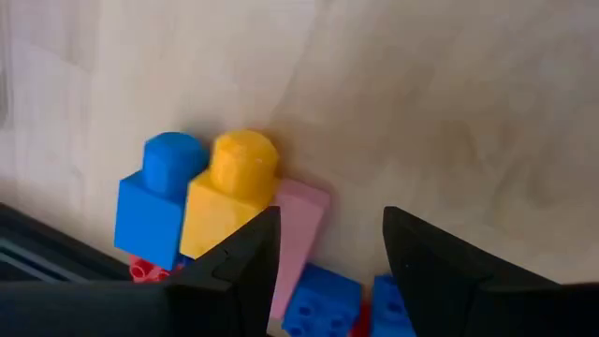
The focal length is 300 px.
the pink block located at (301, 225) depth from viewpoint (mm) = 134
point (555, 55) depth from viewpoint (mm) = 103
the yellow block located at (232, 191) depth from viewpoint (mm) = 120
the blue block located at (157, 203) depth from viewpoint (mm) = 127
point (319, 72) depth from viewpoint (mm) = 122
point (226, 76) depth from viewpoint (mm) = 130
